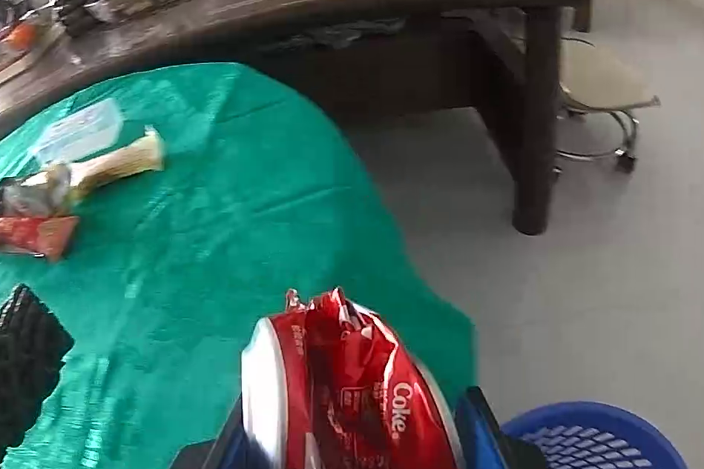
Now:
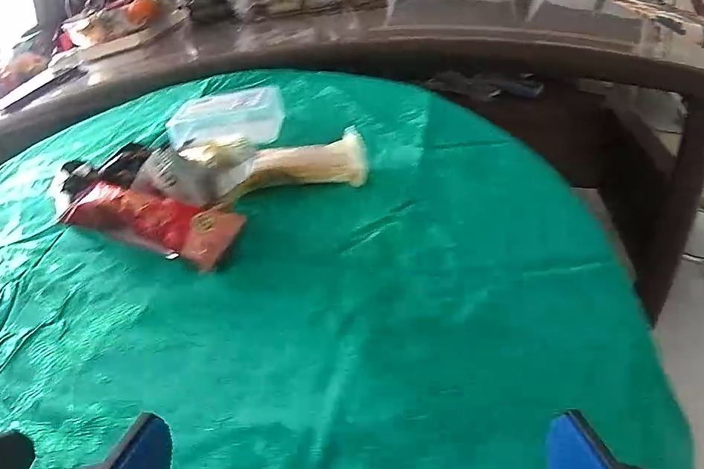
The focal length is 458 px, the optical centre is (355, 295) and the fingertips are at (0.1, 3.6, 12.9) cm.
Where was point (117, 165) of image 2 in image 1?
out of view
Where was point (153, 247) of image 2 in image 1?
[27, 252]
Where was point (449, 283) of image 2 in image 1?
[202, 233]
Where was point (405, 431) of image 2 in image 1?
[154, 342]
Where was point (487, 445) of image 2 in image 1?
[204, 343]
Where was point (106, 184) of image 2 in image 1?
out of view
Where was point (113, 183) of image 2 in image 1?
out of view
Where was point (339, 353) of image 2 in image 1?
[124, 299]
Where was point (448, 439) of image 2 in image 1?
[181, 343]
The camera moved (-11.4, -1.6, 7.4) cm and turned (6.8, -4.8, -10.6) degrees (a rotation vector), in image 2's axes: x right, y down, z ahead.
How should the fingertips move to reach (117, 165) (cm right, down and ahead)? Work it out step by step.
Match in image 1: out of view, so can't triangulate
Depth by eye ≈ 26.5 cm
Right of the camera ≈ -15.7 cm
Down from the camera ≈ -8.6 cm
From the fingertips = (right, down, depth) − fingertips = (-15.7, -8.6, 26.5) − (0.1, 3.6, 12.9) = (-15.8, -12.2, 13.6) cm
Between the fingers? no
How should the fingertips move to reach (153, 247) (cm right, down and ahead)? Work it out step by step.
Match in image 1: (27, 252)
Lens distortion: too large to triangulate
Depth by eye ≈ 24.8 cm
Right of the camera ≈ -11.7 cm
Down from the camera ≈ -2.8 cm
From the fingertips = (right, down, depth) − fingertips = (-11.7, -2.8, 24.8) − (0.1, 3.6, 12.9) = (-11.8, -6.4, 11.9) cm
Between the fingers? no
